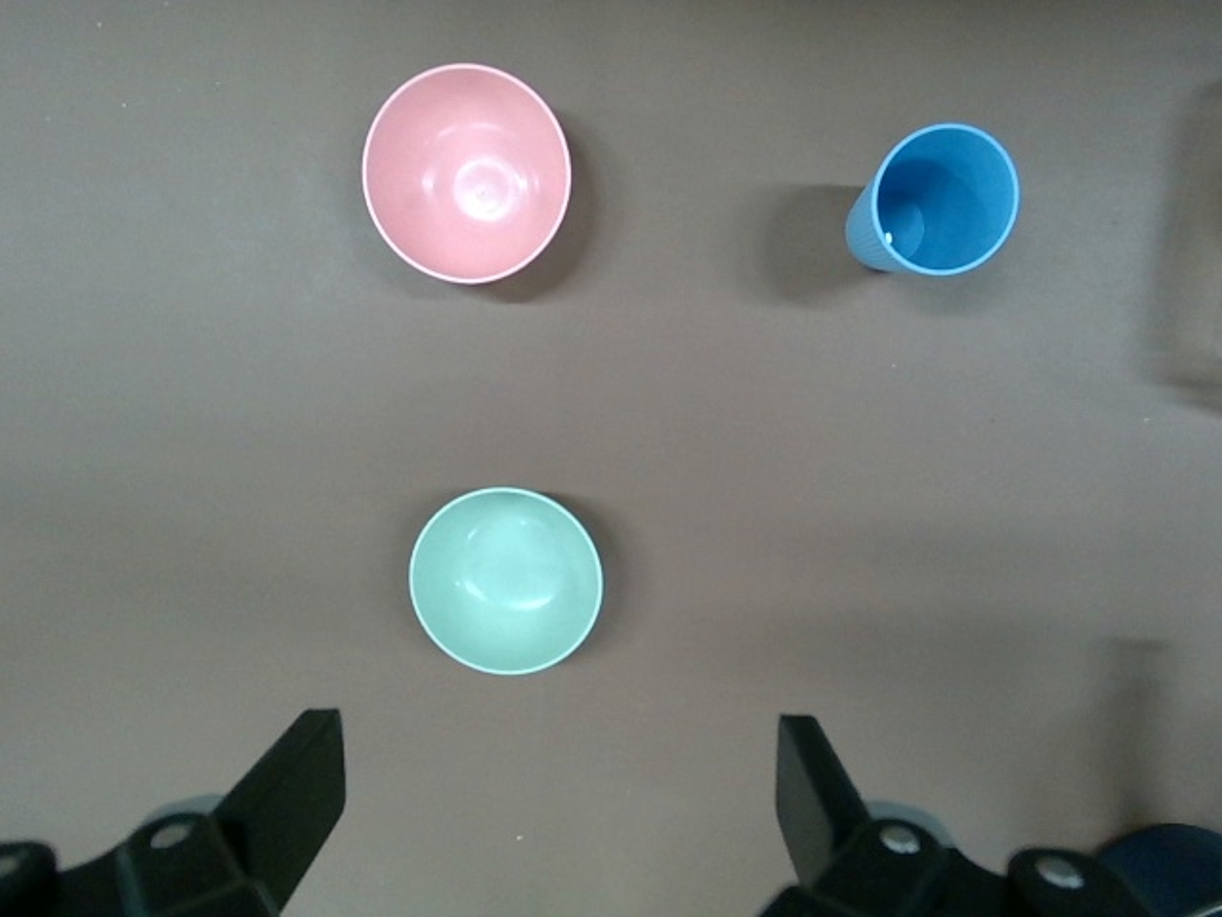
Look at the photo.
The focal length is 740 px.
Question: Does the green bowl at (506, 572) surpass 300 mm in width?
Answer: nope

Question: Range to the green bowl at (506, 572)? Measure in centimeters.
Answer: 56.2 cm

